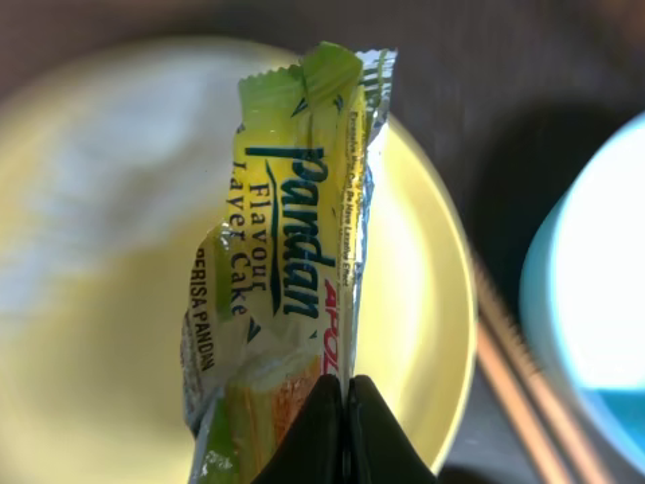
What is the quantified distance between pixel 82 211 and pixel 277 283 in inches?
4.07

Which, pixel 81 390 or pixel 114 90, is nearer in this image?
pixel 81 390

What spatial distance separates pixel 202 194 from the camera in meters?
0.181

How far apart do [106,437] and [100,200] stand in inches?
3.50

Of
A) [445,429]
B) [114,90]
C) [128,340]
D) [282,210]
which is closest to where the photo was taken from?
[282,210]

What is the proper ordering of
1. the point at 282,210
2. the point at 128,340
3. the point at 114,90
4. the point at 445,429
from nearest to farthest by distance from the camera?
the point at 282,210 < the point at 445,429 < the point at 128,340 < the point at 114,90

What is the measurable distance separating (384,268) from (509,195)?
0.218ft

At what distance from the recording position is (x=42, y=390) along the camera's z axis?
16.4cm

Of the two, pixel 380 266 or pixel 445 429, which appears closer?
pixel 445 429

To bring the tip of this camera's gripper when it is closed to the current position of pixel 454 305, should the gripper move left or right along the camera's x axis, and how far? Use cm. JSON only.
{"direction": "right", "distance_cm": 4.6}

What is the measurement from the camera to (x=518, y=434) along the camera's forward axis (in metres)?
0.166

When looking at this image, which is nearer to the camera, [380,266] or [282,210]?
[282,210]

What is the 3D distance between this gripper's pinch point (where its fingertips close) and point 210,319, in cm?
4.5

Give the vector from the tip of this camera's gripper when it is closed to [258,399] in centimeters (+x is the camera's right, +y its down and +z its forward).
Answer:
(-1.9, 0.6, 1.6)

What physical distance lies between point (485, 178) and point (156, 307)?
0.489 feet

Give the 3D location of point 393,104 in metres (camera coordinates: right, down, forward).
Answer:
(0.032, -0.063, 0.198)

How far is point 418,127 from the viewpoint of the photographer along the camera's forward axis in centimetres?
19.5

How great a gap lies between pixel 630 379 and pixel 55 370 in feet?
0.736

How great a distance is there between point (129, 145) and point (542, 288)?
0.161 meters

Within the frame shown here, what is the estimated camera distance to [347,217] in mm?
94

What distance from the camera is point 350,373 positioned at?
89 millimetres

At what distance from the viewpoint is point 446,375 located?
0.155m

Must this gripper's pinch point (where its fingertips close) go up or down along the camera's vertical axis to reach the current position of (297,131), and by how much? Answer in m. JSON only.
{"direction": "up", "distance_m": 0.062}

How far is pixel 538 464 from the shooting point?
0.164 meters

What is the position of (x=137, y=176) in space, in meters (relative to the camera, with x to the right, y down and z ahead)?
(-0.073, -0.026, 0.176)

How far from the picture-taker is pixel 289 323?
0.111 m

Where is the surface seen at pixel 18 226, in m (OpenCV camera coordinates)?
(-0.113, -0.006, 0.165)
